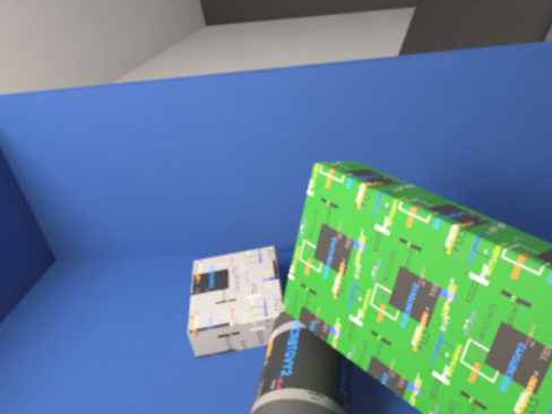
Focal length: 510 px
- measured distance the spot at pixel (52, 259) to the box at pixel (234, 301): 23.8 cm
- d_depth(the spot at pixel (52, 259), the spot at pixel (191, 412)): 18.9 cm
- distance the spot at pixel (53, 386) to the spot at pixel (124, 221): 16.2 cm
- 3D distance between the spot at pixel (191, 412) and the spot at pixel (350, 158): 22.3 cm
